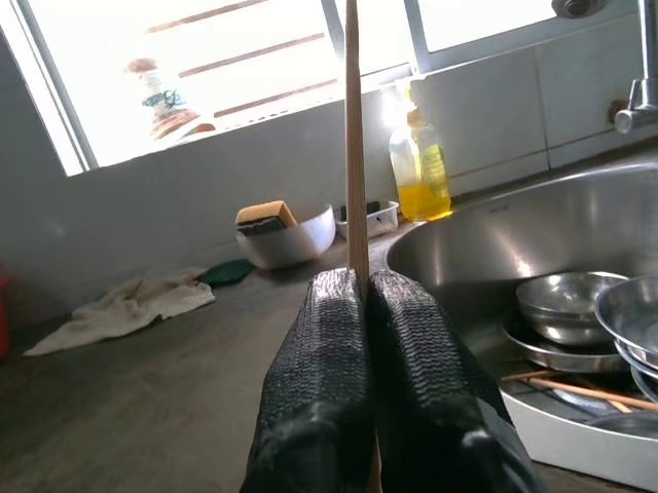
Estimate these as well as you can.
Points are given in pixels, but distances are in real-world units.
### The spot at pixel (364,269) and the spot at pixel (132,112): distance? Reply in plain English.
Around 86.3 cm.

### Estimate the camera's range to the spot at pixel (132,112). Reply in plain English.
81.4 cm.

### Say the depth of the spot at pixel (397,227). Reply in plain English.
Its depth is about 57.6 cm.

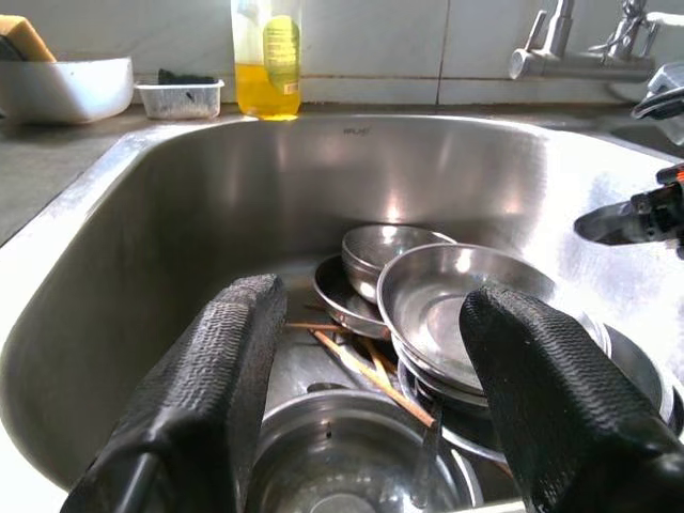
### The spot at pixel (370,338) and the spot at pixel (215,157): distance? Reply in plain English.
Around 23.8 cm.

### Estimate the camera's range to the spot at pixel (388,282). Reply in plain English.
37.0 cm.

### Say the depth of the spot at pixel (241,143). Reply in plain English.
Its depth is about 45.5 cm.

